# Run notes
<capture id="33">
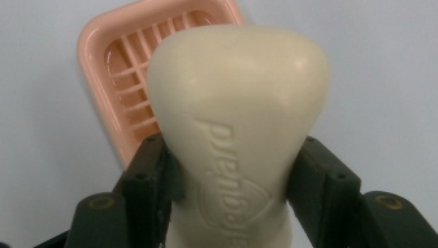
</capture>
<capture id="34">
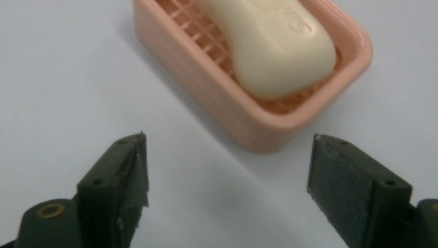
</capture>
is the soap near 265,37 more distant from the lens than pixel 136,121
nope
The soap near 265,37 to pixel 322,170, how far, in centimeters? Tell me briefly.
Roughly 6.8 cm in a straight line.
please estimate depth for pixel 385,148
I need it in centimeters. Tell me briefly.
Close to 16.9 cm.
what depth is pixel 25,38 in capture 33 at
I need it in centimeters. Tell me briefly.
15.6 cm, roughly.
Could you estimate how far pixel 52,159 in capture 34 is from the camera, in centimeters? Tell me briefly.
About 14.0 cm from the camera.
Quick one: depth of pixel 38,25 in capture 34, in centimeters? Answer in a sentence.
The camera is 16.5 cm from pixel 38,25 in capture 34.
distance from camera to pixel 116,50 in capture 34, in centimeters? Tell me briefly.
Roughly 16.6 cm from the viewpoint.
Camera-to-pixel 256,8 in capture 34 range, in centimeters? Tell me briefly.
13.5 cm.
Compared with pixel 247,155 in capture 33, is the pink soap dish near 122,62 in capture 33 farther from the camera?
yep
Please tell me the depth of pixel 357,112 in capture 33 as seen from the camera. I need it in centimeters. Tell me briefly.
Maybe 19.9 cm.
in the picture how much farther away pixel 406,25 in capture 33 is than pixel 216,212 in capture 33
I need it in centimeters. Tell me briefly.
11.8 cm.
